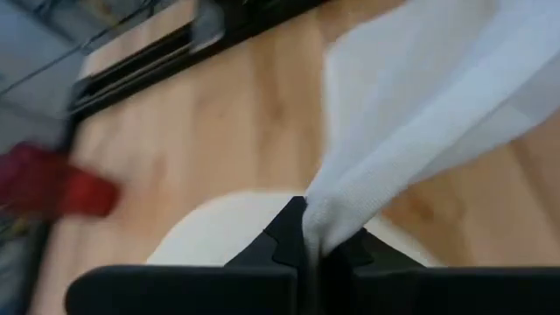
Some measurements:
Q1. Depth check: which is nearer the camera, the spot at pixel (192, 234) or the spot at pixel (165, 100)?
A1. the spot at pixel (192, 234)

Q2. Depth of the spot at pixel (61, 158) from the viewer?
A2. approximately 341 millimetres

Q3. depth from camera for the spot at pixel (483, 212)
A3. approximately 205 millimetres

Q4. Distance of the spot at pixel (383, 213) relative to the spot at pixel (483, 212)?
A4. approximately 70 millimetres

Q5. Say the depth of the spot at pixel (314, 57).
A5. approximately 329 millimetres

Q6. Would the spot at pixel (118, 178) be more than 500 millimetres from the camera in this shot?
A6. no

